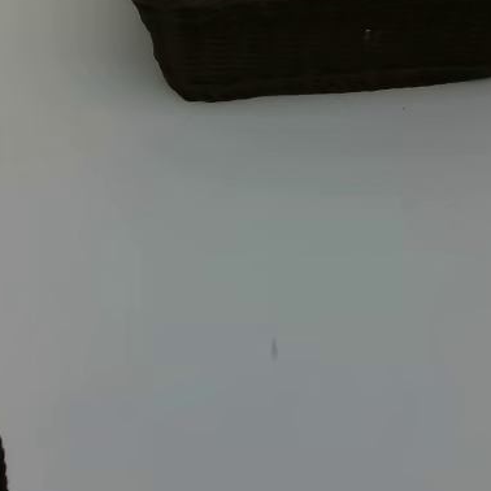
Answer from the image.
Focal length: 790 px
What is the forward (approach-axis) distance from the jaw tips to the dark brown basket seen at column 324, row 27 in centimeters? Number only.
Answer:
39.9
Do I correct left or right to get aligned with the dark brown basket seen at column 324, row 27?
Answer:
right
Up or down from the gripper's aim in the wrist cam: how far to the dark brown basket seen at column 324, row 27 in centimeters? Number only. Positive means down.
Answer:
-2.0
